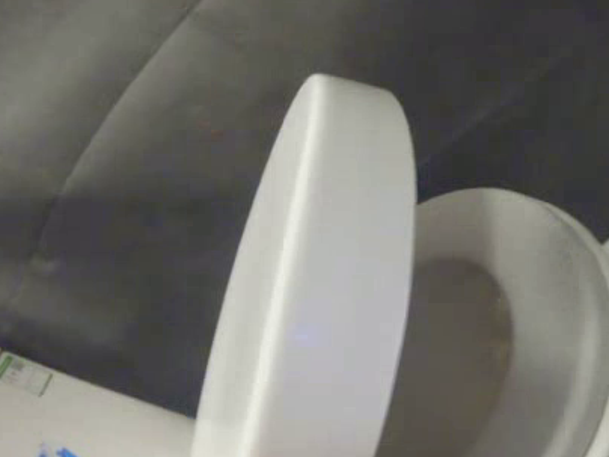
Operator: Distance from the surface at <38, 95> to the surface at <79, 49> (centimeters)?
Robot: 7.4cm
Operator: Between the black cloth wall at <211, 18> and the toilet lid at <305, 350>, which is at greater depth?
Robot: The black cloth wall
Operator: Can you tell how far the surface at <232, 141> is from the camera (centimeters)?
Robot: 51.0cm
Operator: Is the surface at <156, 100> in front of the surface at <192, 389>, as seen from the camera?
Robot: Yep
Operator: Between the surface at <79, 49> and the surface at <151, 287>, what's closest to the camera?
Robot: The surface at <79, 49>
